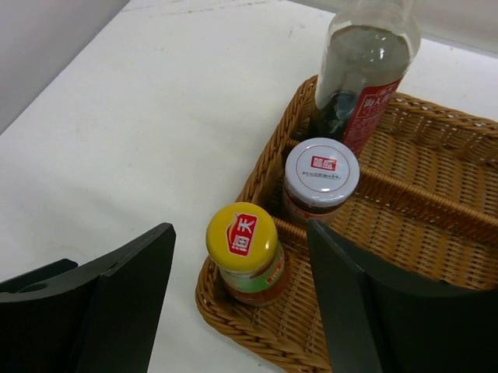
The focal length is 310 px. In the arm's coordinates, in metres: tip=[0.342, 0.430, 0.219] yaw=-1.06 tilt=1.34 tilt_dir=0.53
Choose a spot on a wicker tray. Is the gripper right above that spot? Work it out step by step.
Wicker tray: pixel (422, 207)
Spot straight below the gripper: (240, 228)
Gap right in the image ≈ 0.163 m
Gap up in the image ≈ 0.067 m
Image right, in the arm's axes = (cos(yaw), sin(yaw)) = (cos(-1.06), sin(-1.06)) = (0.489, -0.872)
Image up, in the arm's axes = (-sin(yaw), cos(yaw)) = (0.872, 0.489)
Move = gap right × image right + gap up × image up = 0.163 × (0.489, -0.872) + 0.067 × (0.872, 0.489) = (0.138, -0.109) m
Goal = tip + move = (0.342, 0.430) + (0.138, -0.109) = (0.480, 0.321) m
Distance to move = √(0.138² + (-0.109)²) = 0.176 m
Lined up (within 0.02 m)? 0.176 ≥ 0.02, so no
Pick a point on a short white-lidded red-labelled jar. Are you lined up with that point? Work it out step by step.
Short white-lidded red-labelled jar: pixel (322, 169)
Spot straight below the gripper: (240, 228)
Gap right in the image ≈ 0.058 m
Gap up in the image ≈ 0.080 m
Image right, in the arm's axes = (cos(yaw), sin(yaw)) = (cos(-1.06), sin(-1.06)) = (0.489, -0.872)
Image up, in the arm's axes = (-sin(yaw), cos(yaw)) = (0.872, 0.489)
Move = gap right × image right + gap up × image up = 0.058 × (0.489, -0.872) + 0.080 × (0.872, 0.489) = (0.098, -0.011) m
Goal = tip + move = (0.342, 0.430) + (0.098, -0.011) = (0.440, 0.419) m
Distance to move = √(0.098² + (-0.011)²) = 0.099 m
Lined up (within 0.02 m)? 0.099 ≥ 0.02, so no
